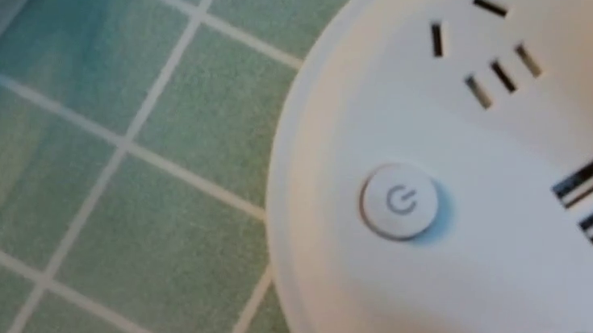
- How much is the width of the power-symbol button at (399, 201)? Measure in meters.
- 0.015 meters
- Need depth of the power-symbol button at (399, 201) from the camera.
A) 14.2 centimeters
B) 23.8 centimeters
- A
